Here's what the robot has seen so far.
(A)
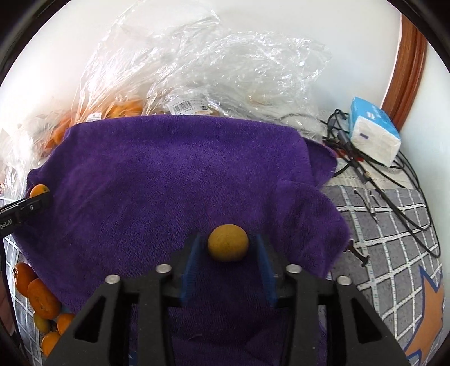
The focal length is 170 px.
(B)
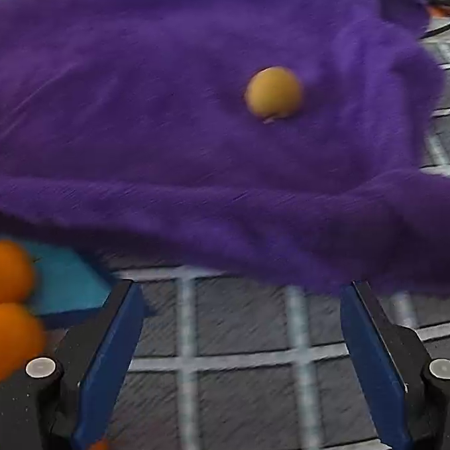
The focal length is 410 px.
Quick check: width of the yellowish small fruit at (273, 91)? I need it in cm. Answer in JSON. {"value_cm": 3.0}
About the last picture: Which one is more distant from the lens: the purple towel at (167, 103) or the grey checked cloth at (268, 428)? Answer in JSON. {"value": "purple towel"}
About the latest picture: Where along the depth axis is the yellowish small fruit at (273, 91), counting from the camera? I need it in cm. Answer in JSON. {"value_cm": 19.7}
